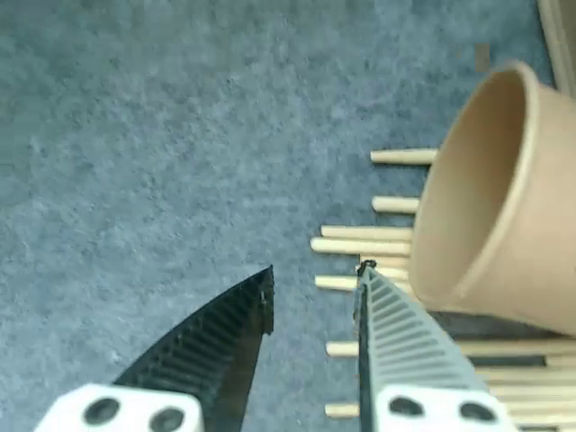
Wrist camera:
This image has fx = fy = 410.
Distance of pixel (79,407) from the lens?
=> approx. 7.3 cm
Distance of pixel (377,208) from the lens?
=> approx. 17.1 cm
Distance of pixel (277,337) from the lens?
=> approx. 19.4 cm
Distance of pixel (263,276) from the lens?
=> approx. 13.0 cm
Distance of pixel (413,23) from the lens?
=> approx. 16.0 cm
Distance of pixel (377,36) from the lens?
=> approx. 16.4 cm
